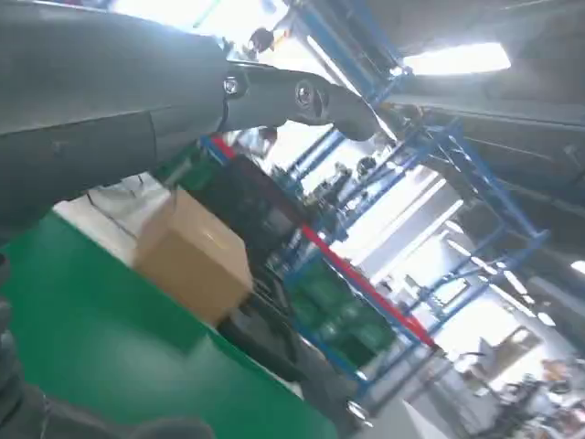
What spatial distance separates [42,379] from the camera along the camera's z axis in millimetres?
389

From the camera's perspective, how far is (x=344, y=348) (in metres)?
2.710

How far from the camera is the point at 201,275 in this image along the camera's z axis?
0.716 meters

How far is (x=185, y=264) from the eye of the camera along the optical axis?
70.3 cm

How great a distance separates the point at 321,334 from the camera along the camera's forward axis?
2677mm

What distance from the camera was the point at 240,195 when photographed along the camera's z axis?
5.435ft

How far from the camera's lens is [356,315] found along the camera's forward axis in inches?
103.72

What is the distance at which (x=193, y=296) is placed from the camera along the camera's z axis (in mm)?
727
